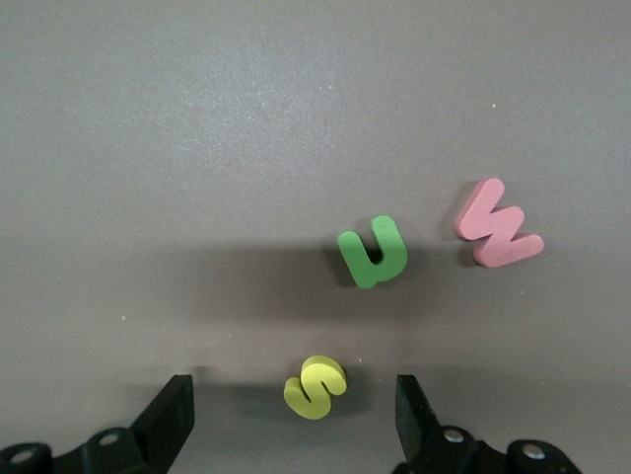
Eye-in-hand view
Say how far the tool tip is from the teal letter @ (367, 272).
6.0 cm
